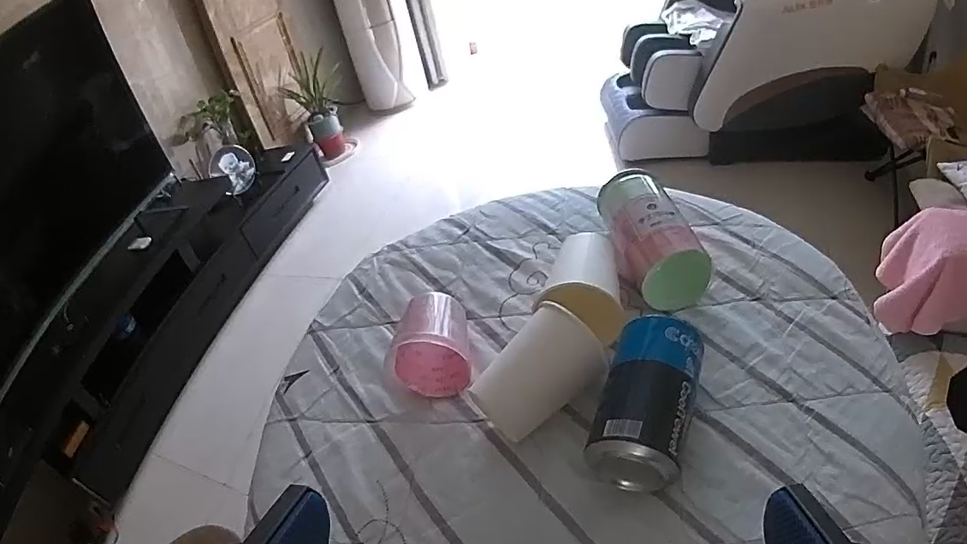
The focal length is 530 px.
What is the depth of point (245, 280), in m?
1.685
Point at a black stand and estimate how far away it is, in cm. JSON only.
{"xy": [191, 263], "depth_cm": 144.3}
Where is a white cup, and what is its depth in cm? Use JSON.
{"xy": [534, 374], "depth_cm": 36.8}
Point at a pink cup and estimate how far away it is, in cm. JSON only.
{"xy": [433, 348], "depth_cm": 39.5}
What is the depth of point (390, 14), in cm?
221.4
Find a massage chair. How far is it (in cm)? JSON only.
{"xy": [795, 40], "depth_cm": 137.8}
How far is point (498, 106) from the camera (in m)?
2.396
